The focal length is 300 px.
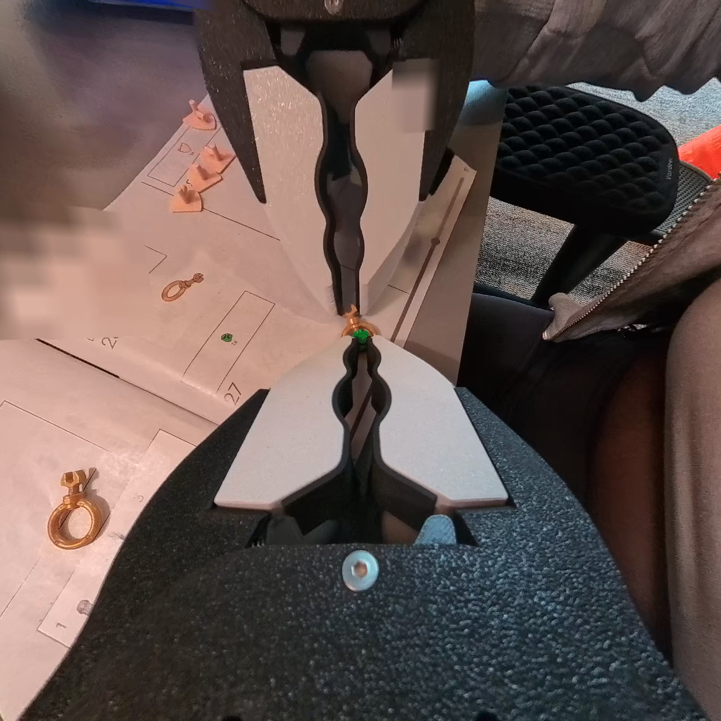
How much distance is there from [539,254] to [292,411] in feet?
3.847

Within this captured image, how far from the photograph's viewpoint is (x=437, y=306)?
0.160 meters

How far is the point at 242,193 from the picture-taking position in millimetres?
173

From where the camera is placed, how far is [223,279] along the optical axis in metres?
0.157

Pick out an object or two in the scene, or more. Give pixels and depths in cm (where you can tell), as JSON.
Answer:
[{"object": "black chair", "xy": [577, 163], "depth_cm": 24.8}, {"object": "loose gold ring", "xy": [76, 519]}, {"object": "open instruction booklet", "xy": [163, 296]}]

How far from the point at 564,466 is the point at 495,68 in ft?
0.811

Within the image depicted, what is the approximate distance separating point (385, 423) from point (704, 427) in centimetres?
13.3

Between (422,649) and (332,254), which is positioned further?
(332,254)

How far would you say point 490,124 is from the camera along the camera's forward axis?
0.199m

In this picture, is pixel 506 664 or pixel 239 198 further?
pixel 239 198

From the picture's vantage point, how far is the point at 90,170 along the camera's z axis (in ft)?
0.564

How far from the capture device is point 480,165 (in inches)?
7.43

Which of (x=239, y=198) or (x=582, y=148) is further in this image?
(x=582, y=148)

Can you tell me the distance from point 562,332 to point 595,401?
5.6 centimetres

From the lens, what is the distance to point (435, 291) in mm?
162

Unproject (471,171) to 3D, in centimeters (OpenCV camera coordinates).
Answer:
(6.9, -11.7, 18.7)

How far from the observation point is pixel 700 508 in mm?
113

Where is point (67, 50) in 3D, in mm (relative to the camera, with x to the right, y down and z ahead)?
(-191, -202, 197)
